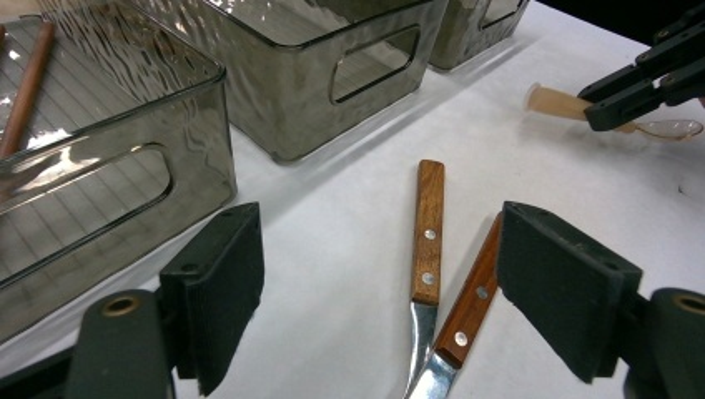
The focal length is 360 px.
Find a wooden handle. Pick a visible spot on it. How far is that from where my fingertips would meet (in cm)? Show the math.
Where the fingertips would meet: at (383, 223), depth ≈ 11.4 cm
Wooden handle: at (431, 170), depth ≈ 22.3 cm
Forward = object depth - fingertip depth = 22.3 - 11.4 = 10.9 cm
Right of the fingertips ≈ 3.9 cm
Down from the fingertips ≈ -2.6 cm
Straight-line distance = √(forward² + right² + down²) = √(10.9² + 3.9² + (-2.6)²) = 11.9 cm
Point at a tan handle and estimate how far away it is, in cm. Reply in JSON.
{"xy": [549, 102], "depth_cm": 26.4}
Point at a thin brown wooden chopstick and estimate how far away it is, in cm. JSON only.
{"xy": [20, 112], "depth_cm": 20.7}
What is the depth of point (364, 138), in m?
0.249
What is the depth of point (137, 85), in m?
0.221
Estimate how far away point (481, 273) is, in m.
0.177
